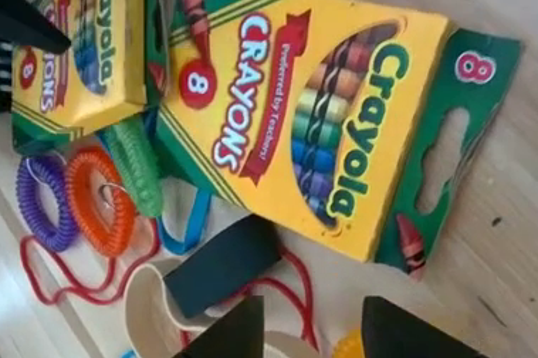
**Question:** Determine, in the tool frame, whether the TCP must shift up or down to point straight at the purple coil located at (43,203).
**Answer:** down

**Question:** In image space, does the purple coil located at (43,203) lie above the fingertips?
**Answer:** yes

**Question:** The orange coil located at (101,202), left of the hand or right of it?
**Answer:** left

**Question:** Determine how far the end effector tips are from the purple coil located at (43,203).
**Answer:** approximately 21 centimeters

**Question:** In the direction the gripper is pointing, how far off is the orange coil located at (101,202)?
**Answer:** approximately 12 centimeters

